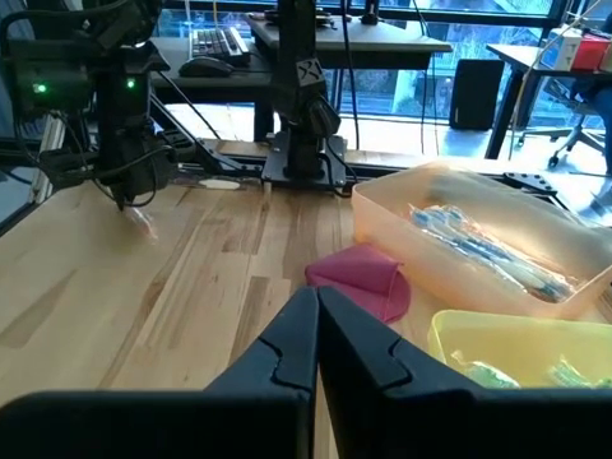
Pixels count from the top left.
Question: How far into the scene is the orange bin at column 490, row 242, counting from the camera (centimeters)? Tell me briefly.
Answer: The depth is 50.3 centimeters.

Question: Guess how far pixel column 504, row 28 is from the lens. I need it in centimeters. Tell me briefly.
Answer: 348.5 centimeters or so.

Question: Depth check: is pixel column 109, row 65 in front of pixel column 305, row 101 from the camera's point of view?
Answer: yes

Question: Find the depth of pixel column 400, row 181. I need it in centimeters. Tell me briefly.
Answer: The depth is 56.6 centimeters.

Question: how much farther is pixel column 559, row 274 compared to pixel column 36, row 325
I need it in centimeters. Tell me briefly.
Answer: The gap is 9.6 centimeters.

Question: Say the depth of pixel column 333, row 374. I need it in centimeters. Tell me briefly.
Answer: Pixel column 333, row 374 sits about 8.2 centimeters away.

